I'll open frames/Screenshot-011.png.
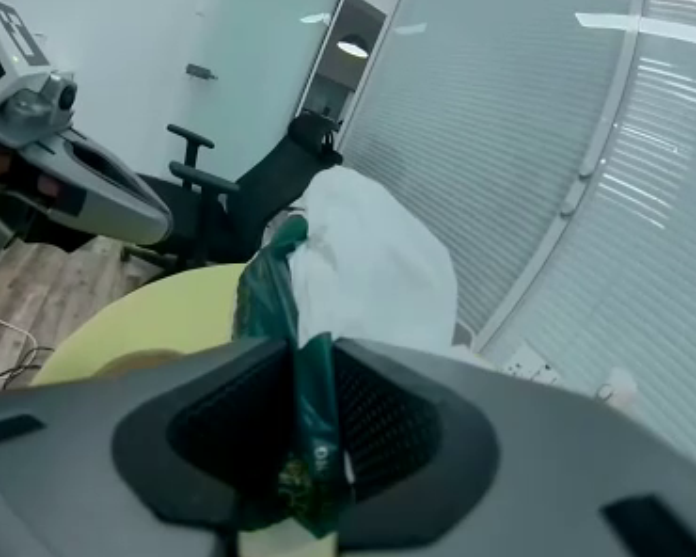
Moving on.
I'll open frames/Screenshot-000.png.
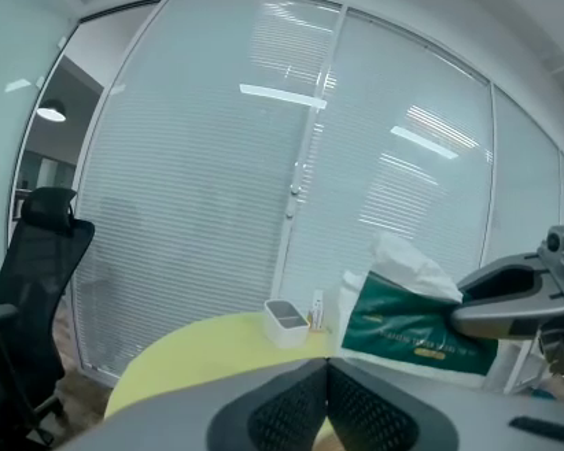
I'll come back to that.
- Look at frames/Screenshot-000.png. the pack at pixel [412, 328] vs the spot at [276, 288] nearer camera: the pack at pixel [412, 328]
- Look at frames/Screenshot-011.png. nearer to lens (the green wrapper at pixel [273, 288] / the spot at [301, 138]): the green wrapper at pixel [273, 288]
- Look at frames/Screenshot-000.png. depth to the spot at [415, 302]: 13.2 cm
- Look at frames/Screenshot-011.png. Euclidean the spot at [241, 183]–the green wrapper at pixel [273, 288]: 132.6 cm
